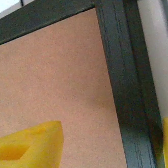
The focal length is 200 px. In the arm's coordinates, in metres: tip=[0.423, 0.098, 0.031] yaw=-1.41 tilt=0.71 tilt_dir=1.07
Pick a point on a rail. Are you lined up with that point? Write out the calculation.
Rail: at (118, 33)
Spot straight below the gripper: (113, 128)
Error right in the picture ≈ 0.004 m
Error up in the picture ≈ 0.044 m
Picture right, in the arm's axes = (cos(yaw), sin(yaw)) = (cos(-1.41), sin(-1.41)) = (0.160, -0.987)
Picture up, in the arm's axes = (-sin(yaw), cos(yaw)) = (0.987, 0.160)
Move = error right × picture right + error up × picture up = 0.004 × (0.160, -0.987) + 0.044 × (0.987, 0.160) = (0.044, 0.003) m
Goal = tip + move = (0.423, 0.098) + (0.044, 0.003) = (0.467, 0.101) m
Length of the move = √(0.044² + 0.003²) = 0.044 m
Lined up (within 0.02 m)? 0.044 ≥ 0.02, so no
